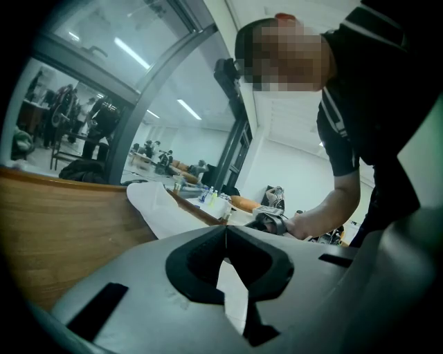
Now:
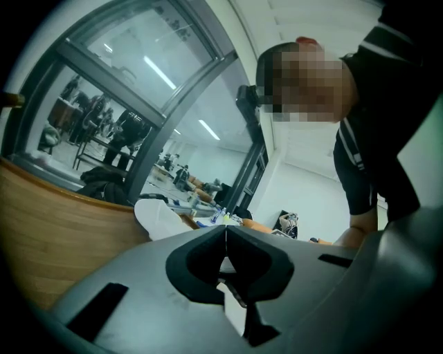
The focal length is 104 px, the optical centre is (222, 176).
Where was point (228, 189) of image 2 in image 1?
[214, 169]
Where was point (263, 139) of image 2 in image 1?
[246, 116]
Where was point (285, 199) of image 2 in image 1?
[271, 175]
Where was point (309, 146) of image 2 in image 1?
[292, 122]
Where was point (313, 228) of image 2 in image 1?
[299, 199]
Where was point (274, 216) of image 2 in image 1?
[261, 191]
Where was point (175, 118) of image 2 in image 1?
[150, 95]
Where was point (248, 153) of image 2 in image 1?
[231, 131]
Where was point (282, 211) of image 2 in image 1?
[268, 187]
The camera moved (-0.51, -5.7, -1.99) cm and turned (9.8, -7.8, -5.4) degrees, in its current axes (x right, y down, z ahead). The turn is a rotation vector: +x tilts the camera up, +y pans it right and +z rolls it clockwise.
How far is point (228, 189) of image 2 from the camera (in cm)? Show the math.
In image 1: (214, 169)
Lens distortion: small
Without the rotation = (214, 169) rotated by (-9.8, 7.8, 5.4) degrees = (228, 187)
Parallax in y = 187 − 189 = -2 px, too small to triangulate
Depth ≈ 212.1 cm
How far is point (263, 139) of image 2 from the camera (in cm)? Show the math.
In image 1: (246, 116)
Lens distortion: too large to triangulate
Depth ≈ 198.4 cm
